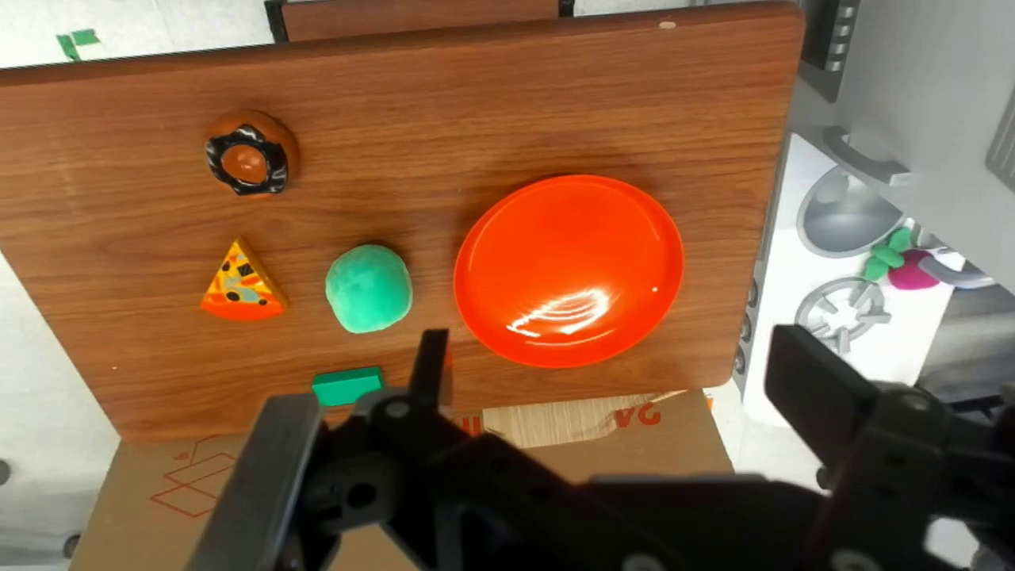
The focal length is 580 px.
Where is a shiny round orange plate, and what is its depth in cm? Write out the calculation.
Position in the image: (571, 247)
Opposite edges: (454, 271), (683, 271)
Size in the image = 683 - 454 = 229 px
Physical size ~ 18.4 cm
Depth = focal length * physical size / size in the image = 580 * 18.4 / 229 = 46.6 cm
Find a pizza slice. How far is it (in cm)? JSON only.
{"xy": [243, 286], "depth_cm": 44.7}
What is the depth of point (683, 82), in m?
0.40
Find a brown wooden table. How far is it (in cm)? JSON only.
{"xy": [381, 118], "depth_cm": 39.6}
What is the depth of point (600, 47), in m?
0.38
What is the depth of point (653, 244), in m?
0.47
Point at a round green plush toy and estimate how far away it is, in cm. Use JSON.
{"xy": [369, 288], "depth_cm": 41.0}
